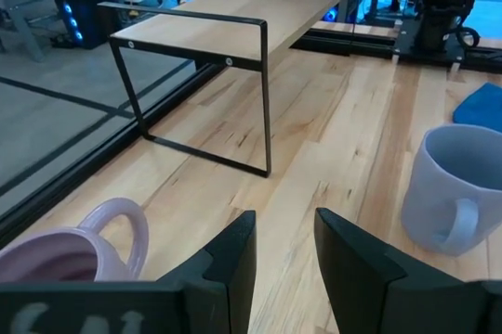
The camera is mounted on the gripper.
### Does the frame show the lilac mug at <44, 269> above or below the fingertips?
Below.

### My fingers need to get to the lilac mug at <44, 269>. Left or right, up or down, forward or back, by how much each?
Left: 0.152m, then down: 0.076m, then forward: 0.068m.

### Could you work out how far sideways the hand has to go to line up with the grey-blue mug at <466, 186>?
Right: 0.145m.

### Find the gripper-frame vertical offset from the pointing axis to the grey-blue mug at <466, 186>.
Down: 0.031m.

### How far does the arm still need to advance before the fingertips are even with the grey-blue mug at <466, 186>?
0.108m.

